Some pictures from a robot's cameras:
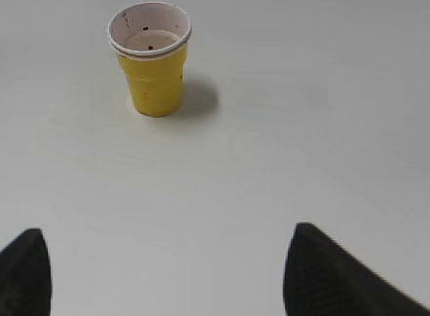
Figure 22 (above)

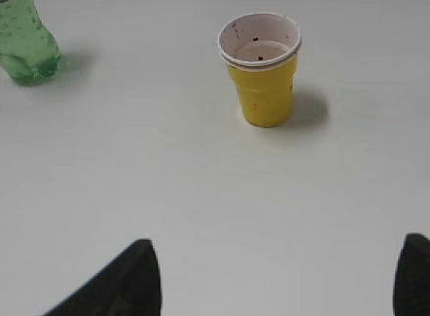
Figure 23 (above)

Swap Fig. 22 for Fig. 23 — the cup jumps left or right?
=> Right
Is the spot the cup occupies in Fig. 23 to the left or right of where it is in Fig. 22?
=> Right
